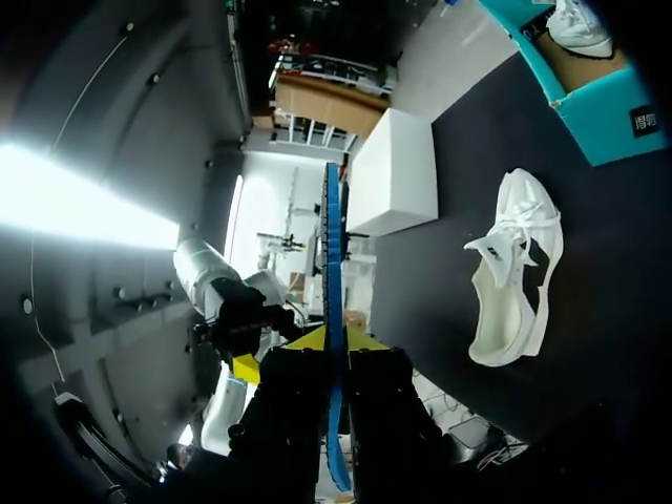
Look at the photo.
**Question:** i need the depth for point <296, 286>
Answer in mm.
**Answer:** 4257mm

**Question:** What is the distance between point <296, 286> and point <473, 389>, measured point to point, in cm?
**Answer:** 412.0cm

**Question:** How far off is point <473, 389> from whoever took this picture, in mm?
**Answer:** 302mm

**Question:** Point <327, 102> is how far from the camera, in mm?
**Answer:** 2794mm

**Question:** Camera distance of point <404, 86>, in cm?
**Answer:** 224.6cm

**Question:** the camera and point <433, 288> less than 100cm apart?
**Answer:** yep

